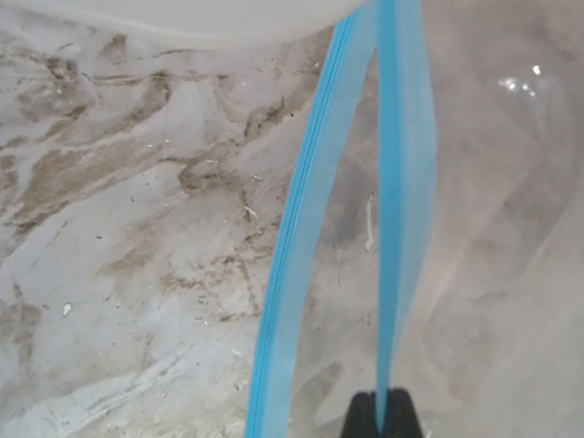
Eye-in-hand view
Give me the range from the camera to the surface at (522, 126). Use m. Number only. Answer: 0.170
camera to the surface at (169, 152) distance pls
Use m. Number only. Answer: 0.189
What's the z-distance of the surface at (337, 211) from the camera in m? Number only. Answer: 0.182
